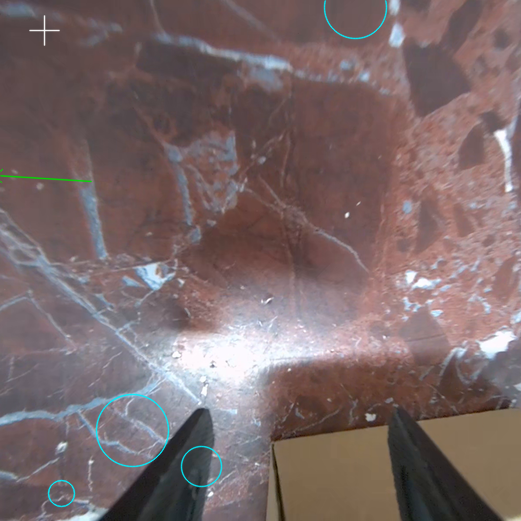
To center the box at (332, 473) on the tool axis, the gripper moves 1.5 cm right and 5.0 cm down.
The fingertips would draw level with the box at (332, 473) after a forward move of 1.4 cm.
